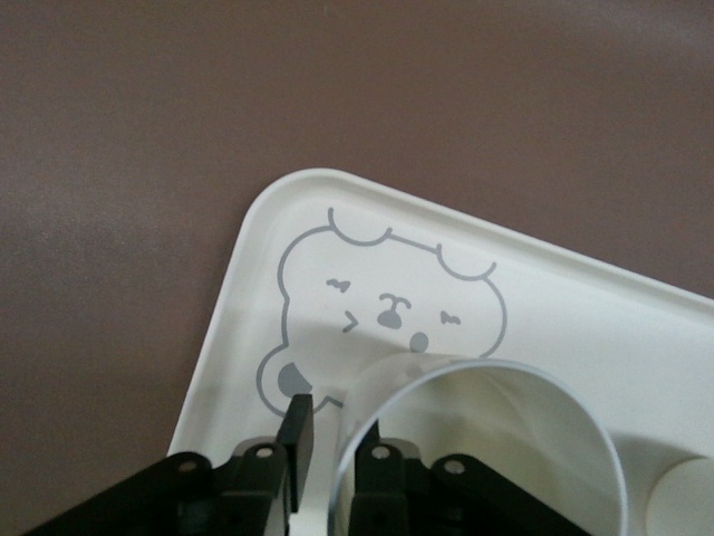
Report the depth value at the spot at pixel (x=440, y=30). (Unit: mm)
198
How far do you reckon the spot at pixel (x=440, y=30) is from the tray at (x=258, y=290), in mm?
144
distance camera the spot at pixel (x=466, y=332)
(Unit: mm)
191
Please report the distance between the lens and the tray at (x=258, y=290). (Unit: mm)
181
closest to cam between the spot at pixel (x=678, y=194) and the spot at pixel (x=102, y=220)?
spot at pixel (x=102, y=220)
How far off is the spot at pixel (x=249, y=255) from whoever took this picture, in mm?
177
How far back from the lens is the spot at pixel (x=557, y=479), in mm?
146
